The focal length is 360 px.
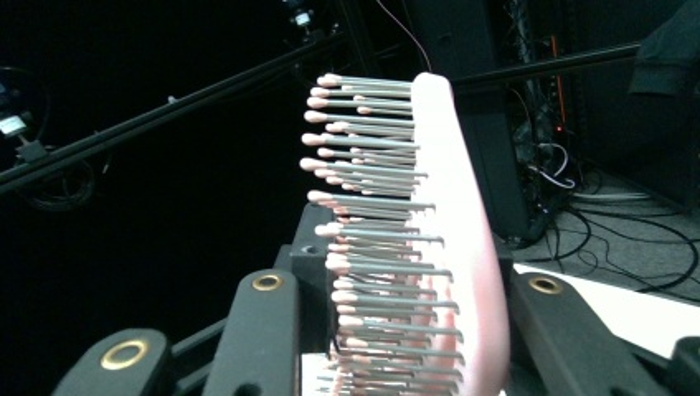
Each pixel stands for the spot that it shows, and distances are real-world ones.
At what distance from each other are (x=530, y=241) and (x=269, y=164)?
3.273ft

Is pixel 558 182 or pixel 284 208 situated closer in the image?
pixel 284 208

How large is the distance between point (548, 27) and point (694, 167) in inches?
24.92

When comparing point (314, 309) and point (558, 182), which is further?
point (558, 182)

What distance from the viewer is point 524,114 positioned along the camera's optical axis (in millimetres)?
1361

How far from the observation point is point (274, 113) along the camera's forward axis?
1121 mm

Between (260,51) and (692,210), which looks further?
(692,210)

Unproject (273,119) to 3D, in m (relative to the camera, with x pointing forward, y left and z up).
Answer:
(1.122, 0.238, 0.244)

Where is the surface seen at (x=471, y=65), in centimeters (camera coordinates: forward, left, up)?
(111.7, -38.1, 41.4)

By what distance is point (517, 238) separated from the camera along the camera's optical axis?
1.365m

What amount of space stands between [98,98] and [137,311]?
56.4 centimetres

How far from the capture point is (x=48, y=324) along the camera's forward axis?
0.868 m

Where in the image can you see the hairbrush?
(438,248)

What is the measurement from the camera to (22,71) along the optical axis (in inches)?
30.40

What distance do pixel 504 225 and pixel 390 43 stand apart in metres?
0.798

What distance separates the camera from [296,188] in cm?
120.7

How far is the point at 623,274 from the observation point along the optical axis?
1.149 meters

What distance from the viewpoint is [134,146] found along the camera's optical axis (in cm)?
91.3
